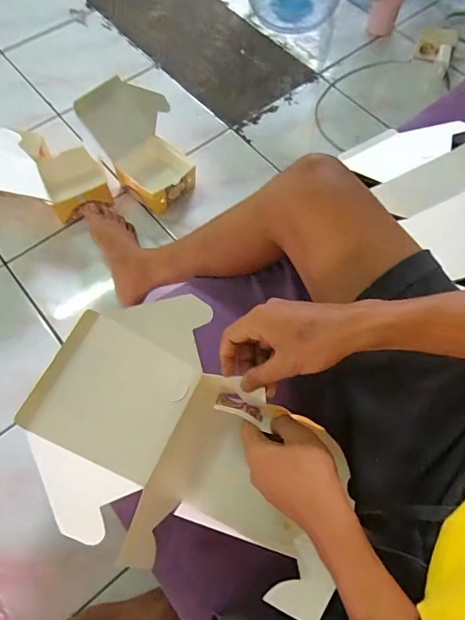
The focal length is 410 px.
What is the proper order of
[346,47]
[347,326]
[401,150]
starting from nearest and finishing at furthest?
1. [347,326]
2. [401,150]
3. [346,47]

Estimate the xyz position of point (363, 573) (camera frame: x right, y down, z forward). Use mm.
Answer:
(92, 186, 290)

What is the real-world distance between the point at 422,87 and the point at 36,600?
137.5cm

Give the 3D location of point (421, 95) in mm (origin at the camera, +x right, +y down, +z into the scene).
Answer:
(489, -555, 1066)

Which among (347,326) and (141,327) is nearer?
(347,326)

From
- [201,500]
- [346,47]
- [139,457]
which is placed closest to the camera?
[139,457]

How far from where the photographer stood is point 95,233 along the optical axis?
0.777 metres

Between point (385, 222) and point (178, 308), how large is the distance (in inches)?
9.97

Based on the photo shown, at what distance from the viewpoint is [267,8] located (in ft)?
3.727

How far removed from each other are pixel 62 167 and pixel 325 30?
836 millimetres

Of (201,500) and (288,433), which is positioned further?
(201,500)

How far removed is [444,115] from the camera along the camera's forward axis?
2.258ft

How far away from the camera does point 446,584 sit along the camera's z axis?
10.52 inches

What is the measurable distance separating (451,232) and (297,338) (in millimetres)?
373

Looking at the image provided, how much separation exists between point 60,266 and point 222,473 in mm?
597

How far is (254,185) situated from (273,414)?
2.150ft

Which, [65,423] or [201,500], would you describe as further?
[201,500]

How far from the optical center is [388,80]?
1.076 meters

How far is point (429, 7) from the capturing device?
3.918 ft

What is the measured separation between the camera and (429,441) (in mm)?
380

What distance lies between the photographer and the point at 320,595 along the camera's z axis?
35.4 centimetres

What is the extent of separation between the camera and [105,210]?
2.744 ft

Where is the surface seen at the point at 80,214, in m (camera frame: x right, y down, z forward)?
(-0.321, -0.201, 0.866)
